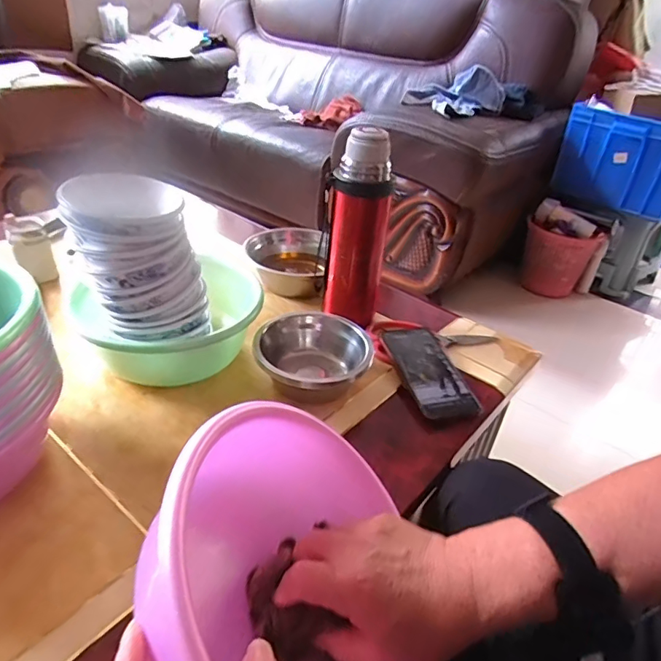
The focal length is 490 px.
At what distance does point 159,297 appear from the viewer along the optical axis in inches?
20.07

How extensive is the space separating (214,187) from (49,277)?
1519mm

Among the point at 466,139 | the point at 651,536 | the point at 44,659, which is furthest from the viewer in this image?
the point at 466,139

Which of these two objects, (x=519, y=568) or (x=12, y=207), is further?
(x=12, y=207)

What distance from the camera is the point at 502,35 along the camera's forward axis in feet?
7.641

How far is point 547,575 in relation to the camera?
0.952 ft

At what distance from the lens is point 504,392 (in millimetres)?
625

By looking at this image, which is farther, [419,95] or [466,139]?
[419,95]

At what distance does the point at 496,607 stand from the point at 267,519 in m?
0.170

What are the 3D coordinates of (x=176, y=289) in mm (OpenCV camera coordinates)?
(-163, -43, 524)

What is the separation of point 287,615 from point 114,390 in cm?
34.3

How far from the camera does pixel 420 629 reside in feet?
0.946

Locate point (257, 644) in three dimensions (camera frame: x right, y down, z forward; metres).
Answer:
(-0.034, 0.148, 0.232)

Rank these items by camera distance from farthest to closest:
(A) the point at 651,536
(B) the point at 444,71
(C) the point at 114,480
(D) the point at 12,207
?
1. (B) the point at 444,71
2. (D) the point at 12,207
3. (C) the point at 114,480
4. (A) the point at 651,536

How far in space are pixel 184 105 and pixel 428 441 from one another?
8.578 ft

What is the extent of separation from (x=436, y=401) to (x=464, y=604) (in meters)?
0.293

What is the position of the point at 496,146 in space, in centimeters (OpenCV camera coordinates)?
(51.4, -57.0, 152.8)

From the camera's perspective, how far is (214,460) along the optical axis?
1.163 feet

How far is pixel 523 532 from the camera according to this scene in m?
0.311

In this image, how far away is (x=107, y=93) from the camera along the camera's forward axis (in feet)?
6.067

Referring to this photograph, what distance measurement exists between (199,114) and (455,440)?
2.461 m

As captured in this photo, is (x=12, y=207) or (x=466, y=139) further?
(x=12, y=207)

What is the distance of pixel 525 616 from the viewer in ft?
0.950
